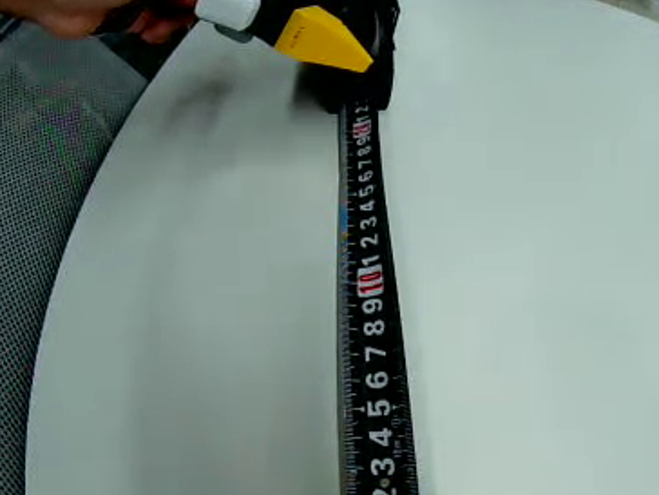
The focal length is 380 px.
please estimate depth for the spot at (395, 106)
about 231 mm
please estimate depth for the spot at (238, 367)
about 157 mm
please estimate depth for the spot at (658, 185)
about 170 mm
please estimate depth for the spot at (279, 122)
about 240 mm
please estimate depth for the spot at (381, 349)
about 123 mm
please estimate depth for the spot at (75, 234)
about 235 mm
